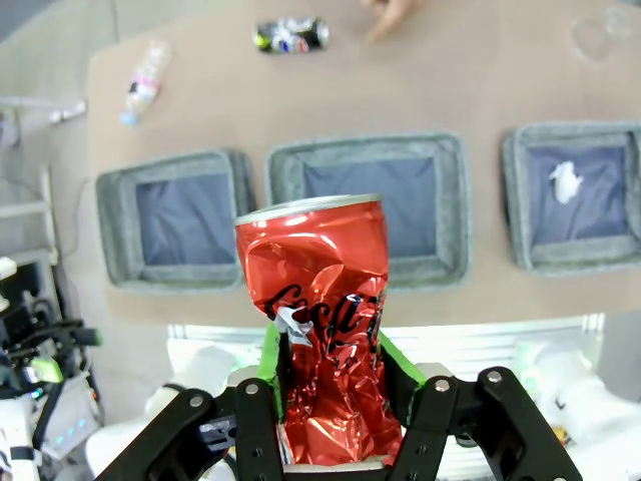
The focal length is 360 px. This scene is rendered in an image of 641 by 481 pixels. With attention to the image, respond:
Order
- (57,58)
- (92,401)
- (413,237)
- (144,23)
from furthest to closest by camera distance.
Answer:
1. (92,401)
2. (57,58)
3. (144,23)
4. (413,237)

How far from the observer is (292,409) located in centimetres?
12.7

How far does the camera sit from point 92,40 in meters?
1.570

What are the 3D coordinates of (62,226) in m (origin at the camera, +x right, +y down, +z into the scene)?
(-1.508, -0.123, 1.785)

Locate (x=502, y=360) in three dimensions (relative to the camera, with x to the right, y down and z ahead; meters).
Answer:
(0.411, 0.251, 0.721)

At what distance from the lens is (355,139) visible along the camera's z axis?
1.578 ft

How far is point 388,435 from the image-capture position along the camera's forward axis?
120 mm

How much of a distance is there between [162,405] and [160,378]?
1437mm

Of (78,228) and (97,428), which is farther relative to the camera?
(97,428)

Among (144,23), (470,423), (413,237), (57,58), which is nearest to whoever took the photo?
(470,423)

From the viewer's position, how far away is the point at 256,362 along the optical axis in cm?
81.4

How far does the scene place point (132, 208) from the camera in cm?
64.9

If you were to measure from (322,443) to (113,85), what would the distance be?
77.6cm

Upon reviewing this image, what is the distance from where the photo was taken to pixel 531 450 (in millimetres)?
71

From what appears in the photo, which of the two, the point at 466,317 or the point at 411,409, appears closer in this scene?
the point at 411,409

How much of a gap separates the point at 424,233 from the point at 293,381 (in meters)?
0.474

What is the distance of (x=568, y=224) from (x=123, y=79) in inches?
34.42

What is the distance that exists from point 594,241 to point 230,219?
635 mm

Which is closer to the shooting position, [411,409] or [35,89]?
[411,409]

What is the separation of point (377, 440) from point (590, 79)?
668 mm

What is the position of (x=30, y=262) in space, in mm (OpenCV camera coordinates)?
(-1628, 80, 1609)

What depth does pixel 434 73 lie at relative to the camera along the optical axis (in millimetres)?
516

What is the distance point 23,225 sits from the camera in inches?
67.97
